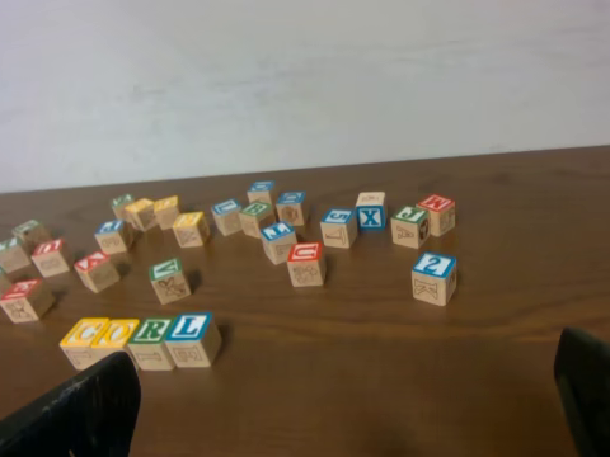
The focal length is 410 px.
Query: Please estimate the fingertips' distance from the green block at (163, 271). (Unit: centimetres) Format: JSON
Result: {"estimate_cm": 34.1}
